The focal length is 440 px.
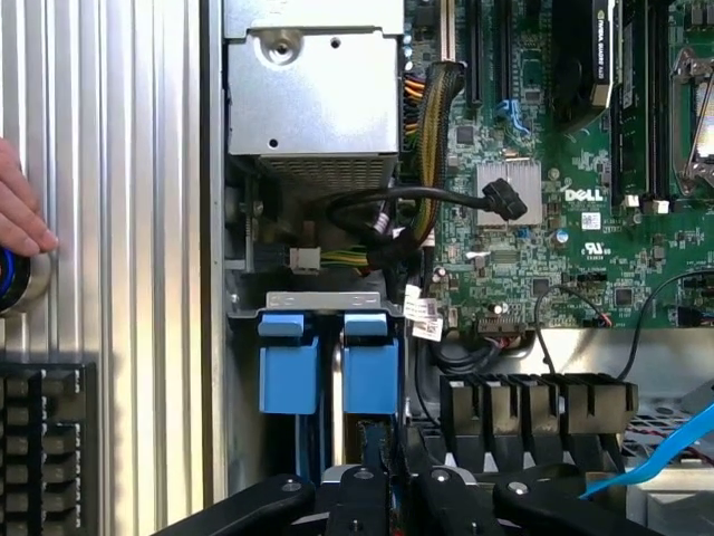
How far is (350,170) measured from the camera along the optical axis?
186 mm

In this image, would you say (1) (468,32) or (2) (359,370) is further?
(1) (468,32)

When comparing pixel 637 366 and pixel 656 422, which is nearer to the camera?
pixel 656 422

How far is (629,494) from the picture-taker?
0.227m

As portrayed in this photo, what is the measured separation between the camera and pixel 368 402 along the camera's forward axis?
171 mm

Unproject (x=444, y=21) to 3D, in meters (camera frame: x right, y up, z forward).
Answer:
(0.060, 0.170, 0.294)

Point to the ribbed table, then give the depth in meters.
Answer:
(113, 223), 0.335 meters

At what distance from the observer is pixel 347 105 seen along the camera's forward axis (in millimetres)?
161

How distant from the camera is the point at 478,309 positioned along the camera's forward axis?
30.8cm

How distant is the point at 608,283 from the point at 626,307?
2.2 cm

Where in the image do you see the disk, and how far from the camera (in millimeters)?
[368, 374], 172 millimeters

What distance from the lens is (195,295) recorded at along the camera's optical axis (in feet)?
1.098

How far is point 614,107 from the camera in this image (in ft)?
0.993

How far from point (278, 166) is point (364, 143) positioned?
0.038 meters

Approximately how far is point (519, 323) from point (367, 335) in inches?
6.69

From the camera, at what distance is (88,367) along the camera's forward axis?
1.046ft

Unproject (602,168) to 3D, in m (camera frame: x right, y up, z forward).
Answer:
(0.174, 0.074, 0.307)

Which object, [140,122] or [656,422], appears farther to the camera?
[140,122]

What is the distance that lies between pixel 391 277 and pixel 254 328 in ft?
0.446
